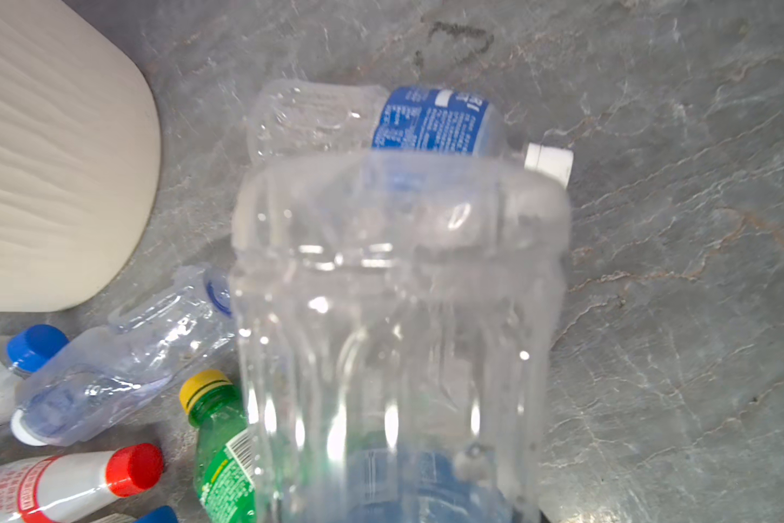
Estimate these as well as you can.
Operator: Trimming the image upward from its lower edge, which of the green bottle seen at x=212, y=399 or the white cap seen at x=551, y=160 is the first to be trimmed off?
1: the white cap
2: the green bottle
Robot: 2
Operator: If this photo is mirrored horizontally, which side of the green bottle seen at x=212, y=399 will the white cap seen at x=551, y=160 be on, left or right?
1: right
2: left
Robot: 2
Operator: If this photo were flipped horizontally, left to right, would the green bottle seen at x=212, y=399 be on the left or right side of the white cap seen at x=551, y=160?
1: left
2: right
Robot: 2
Operator: With a dark bar growing down from the image's top, would the white cap seen at x=551, y=160 stay uncovered longer than the green bottle seen at x=212, y=399?
1: no
2: yes
Robot: 1
